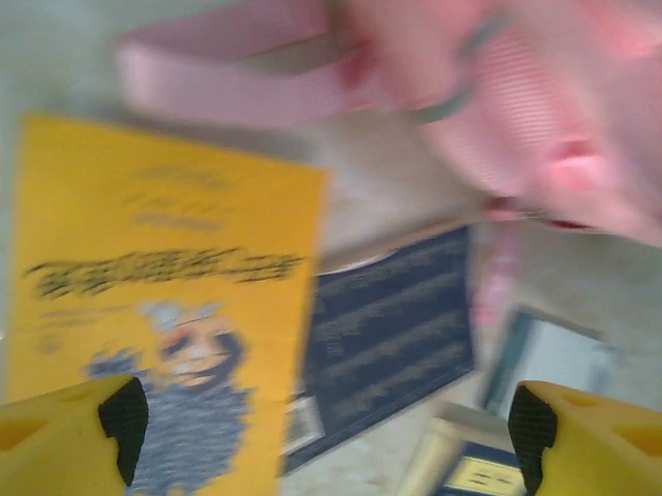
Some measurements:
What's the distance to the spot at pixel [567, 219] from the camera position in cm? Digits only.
28.2
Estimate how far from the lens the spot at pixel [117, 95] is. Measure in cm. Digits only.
19.9
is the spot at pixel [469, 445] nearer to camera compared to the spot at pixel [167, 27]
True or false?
false
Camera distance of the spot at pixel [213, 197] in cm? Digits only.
20.7
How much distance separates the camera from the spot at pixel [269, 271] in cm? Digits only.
22.5
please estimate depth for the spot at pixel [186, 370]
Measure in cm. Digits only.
21.7
